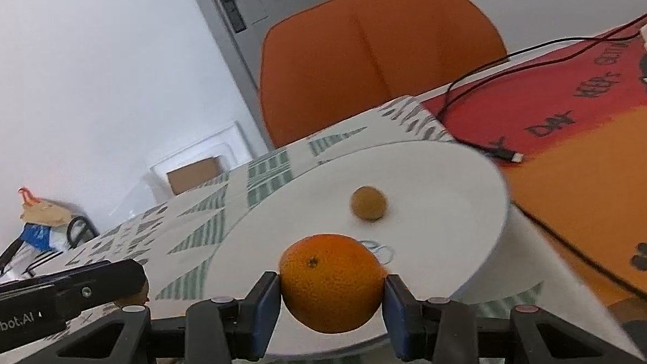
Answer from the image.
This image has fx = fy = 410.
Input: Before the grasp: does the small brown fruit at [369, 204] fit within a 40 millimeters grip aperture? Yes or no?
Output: yes
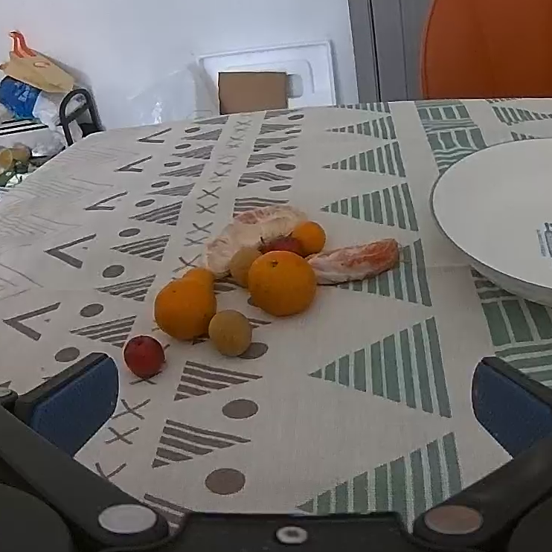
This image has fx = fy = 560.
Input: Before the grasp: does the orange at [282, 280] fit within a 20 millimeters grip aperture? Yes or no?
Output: no
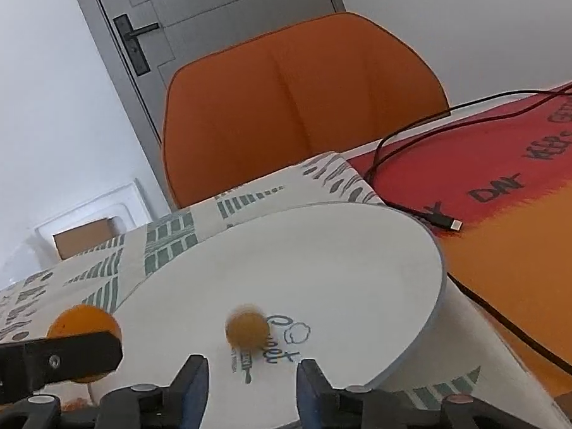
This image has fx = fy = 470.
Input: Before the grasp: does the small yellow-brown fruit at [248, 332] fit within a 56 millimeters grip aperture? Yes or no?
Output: yes
